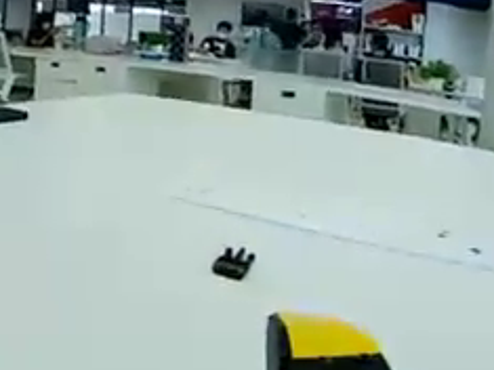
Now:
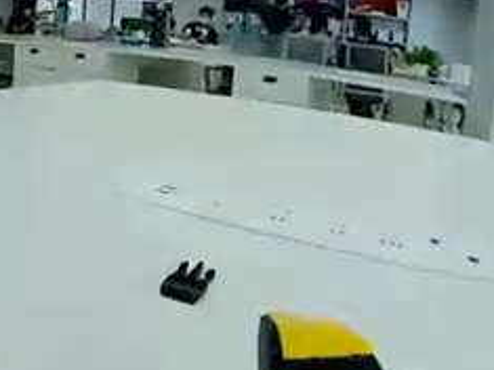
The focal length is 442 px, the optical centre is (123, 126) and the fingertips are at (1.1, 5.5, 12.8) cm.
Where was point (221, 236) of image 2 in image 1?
[256, 229]
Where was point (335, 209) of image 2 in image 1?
[356, 208]
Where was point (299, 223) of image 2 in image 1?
[325, 220]
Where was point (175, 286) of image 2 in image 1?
[225, 266]
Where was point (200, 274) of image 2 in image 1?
[243, 257]
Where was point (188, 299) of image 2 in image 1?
[235, 276]
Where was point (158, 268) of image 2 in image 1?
[205, 255]
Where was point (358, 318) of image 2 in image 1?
[367, 316]
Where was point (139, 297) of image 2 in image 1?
[178, 286]
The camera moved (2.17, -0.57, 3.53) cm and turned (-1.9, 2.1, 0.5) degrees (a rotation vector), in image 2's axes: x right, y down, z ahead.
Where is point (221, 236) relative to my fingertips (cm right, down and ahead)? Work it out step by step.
Match in image 1: (256, 229)
Lens distortion: too large to triangulate
Depth ≈ 25.2 cm
Right of the camera ≈ 5.8 cm
Down from the camera ≈ 6.5 cm
From the fingertips = (right, down, depth) - fingertips = (5.8, 6.5, 25.2) - (1.1, 5.5, 12.8) = (4.7, 1.0, 12.4) cm
Between the fingers? no
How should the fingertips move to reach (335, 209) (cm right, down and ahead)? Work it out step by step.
Match in image 1: (356, 208)
Lens distortion: too large to triangulate
Depth ≈ 29.5 cm
Right of the camera ≈ 15.6 cm
Down from the camera ≈ 6.1 cm
From the fingertips = (right, down, depth) - fingertips = (15.6, 6.1, 29.5) - (1.1, 5.5, 12.8) = (14.5, 0.6, 16.7) cm
Between the fingers? no
